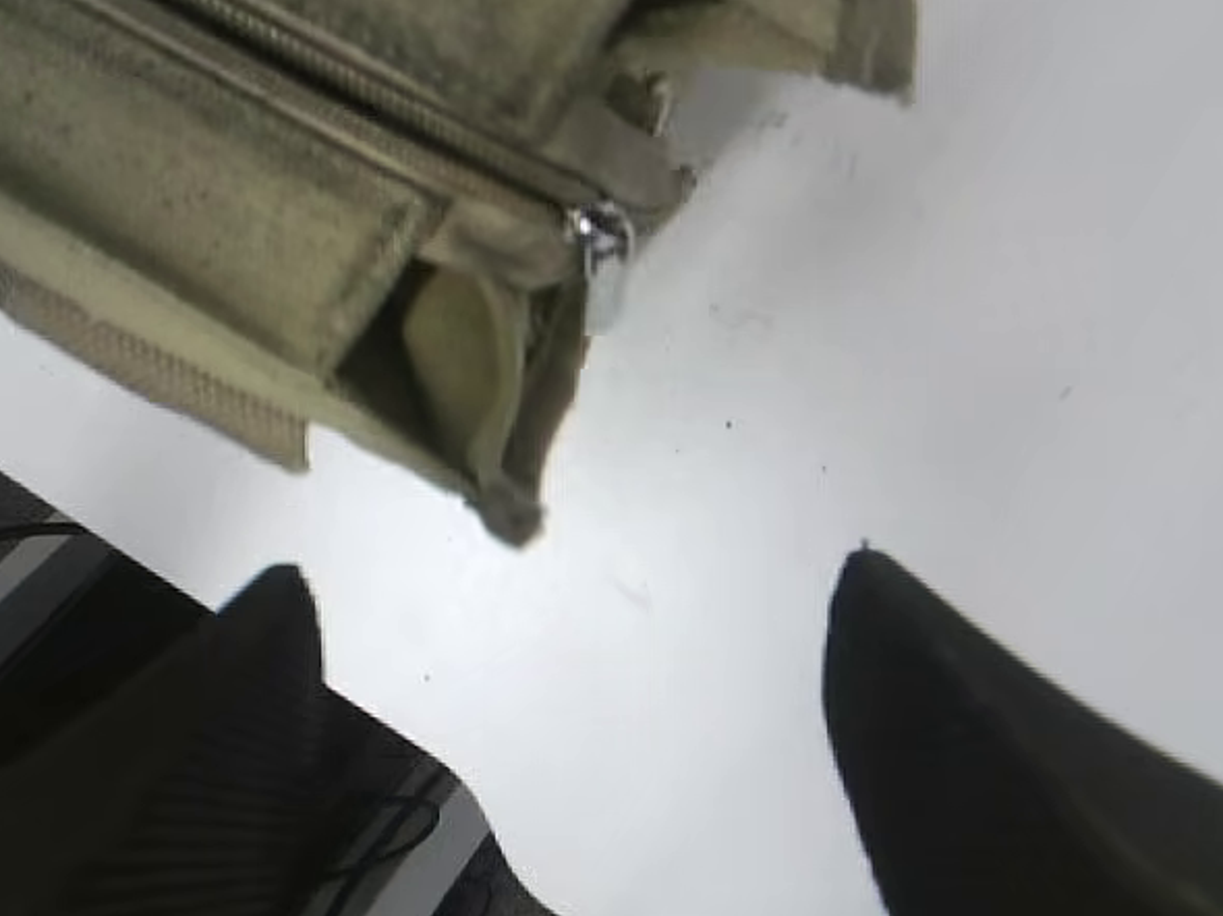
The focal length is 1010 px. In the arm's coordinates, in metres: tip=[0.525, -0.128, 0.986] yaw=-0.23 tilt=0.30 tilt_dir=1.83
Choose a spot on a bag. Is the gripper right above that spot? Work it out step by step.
Bag: pixel (347, 199)
Where the gripper would land: (656, 403)
Offset right in the picture ≈ -0.036 m
Offset up in the picture ≈ 0.054 m
Picture right, in the arm's axes = (cos(yaw), sin(yaw)) = (cos(-0.23), sin(-0.23)) = (0.974, -0.228)
Picture up, in the arm's axes = (-sin(yaw), cos(yaw)) = (0.228, 0.974)
Move = offset right × picture right + offset up × picture up = -0.036 × (0.974, -0.228) + 0.054 × (0.228, 0.974) = (-0.023, 0.061) m
New position = tip + move = (0.525, -0.128) + (-0.023, 0.061) = (0.502, -0.067) m
Distance to move = √((-0.023)² + 0.061²) = 0.065 m
Lined up (within 0.02 m)? 0.065 ≥ 0.02, so no
